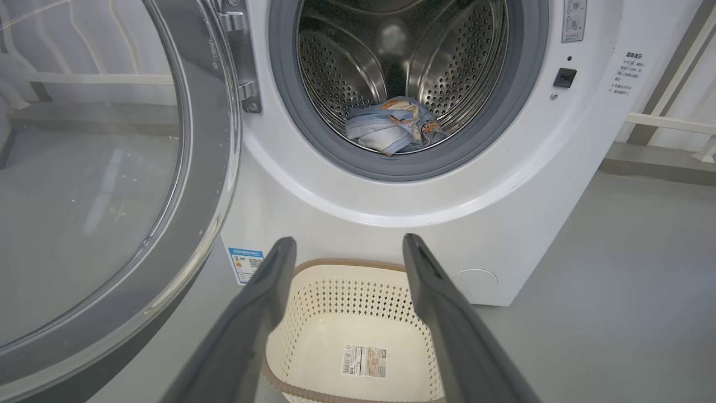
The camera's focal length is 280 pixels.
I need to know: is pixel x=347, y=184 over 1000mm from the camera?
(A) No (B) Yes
(A) No

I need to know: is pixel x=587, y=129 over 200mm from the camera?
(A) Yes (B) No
(A) Yes

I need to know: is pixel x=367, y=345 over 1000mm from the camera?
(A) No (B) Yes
(A) No

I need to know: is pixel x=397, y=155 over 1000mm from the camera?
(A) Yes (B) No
(B) No

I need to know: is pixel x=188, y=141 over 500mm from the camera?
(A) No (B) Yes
(A) No

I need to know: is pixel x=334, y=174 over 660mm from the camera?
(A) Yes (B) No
(B) No

